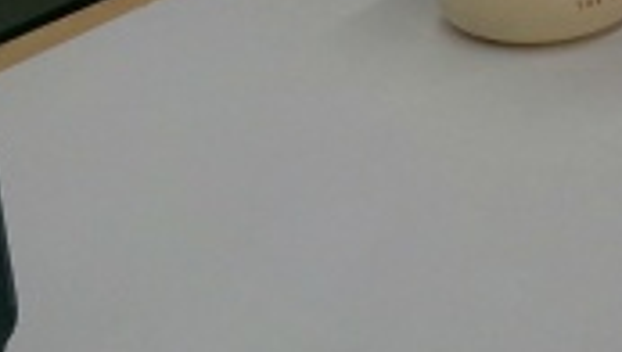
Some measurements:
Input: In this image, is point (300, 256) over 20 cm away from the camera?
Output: Yes.
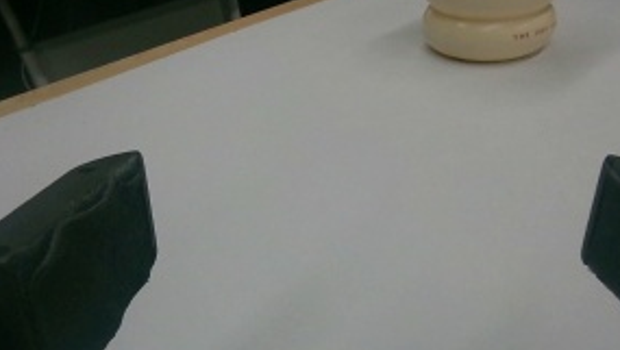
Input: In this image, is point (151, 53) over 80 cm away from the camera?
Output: No.
